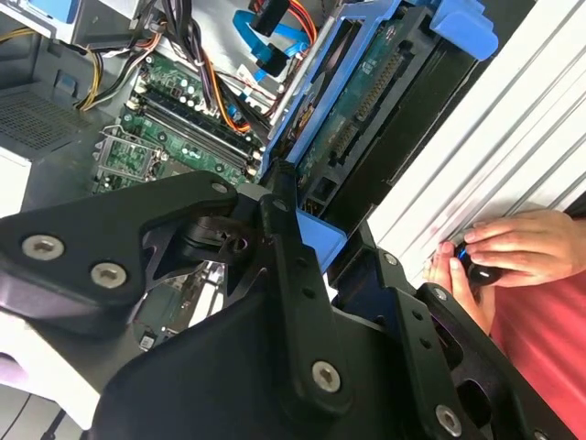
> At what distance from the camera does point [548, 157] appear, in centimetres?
44.0cm
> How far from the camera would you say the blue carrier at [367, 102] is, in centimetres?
11.8cm
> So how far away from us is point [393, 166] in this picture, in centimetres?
12.3cm
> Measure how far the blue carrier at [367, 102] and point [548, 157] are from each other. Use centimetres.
43.5cm
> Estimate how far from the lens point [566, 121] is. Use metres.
0.419m
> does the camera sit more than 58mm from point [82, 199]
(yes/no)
Yes
